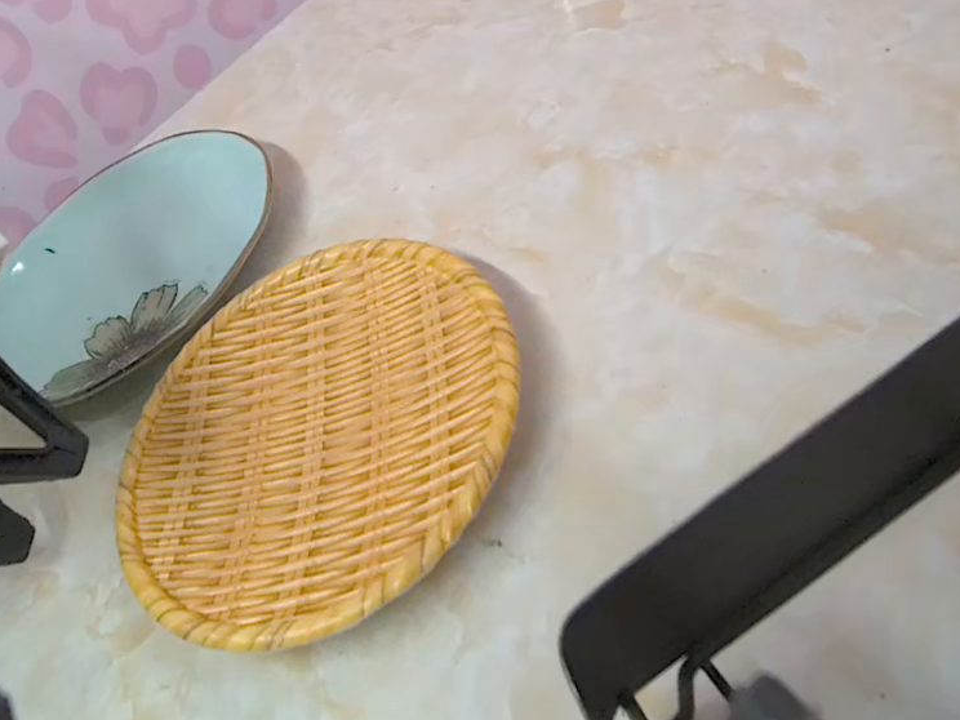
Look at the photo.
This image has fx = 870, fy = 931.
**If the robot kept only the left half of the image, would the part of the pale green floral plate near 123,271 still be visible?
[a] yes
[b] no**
[a]

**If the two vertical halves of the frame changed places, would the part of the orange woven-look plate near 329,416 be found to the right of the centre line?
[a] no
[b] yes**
[b]

